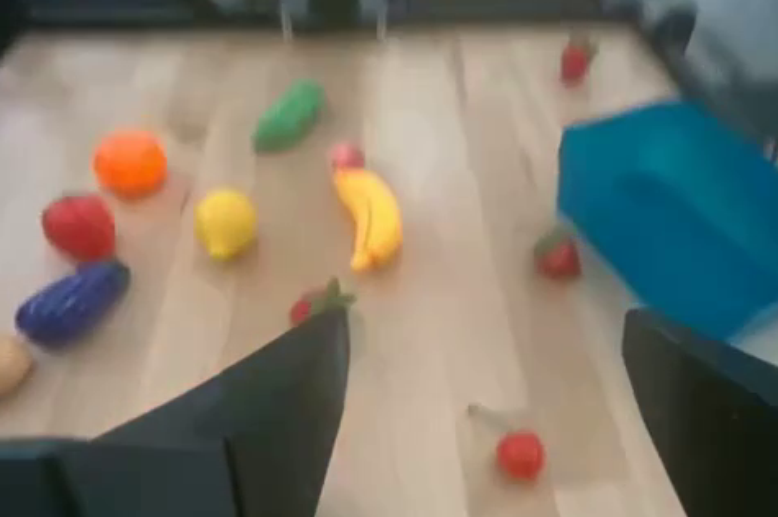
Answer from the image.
Input: Which half, top or bottom, does the blue tupperware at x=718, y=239 occupy after the frame is given a three-quarter turn clockwise?
Output: top
Input: After a quarter turn clockwise, is the banana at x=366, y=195 below or above the blue tupperware?
Output: above
Input: If the gripper visits the banana and then comes home, is the outward part of the trip rightward as seen from the wrist camera?
Output: no
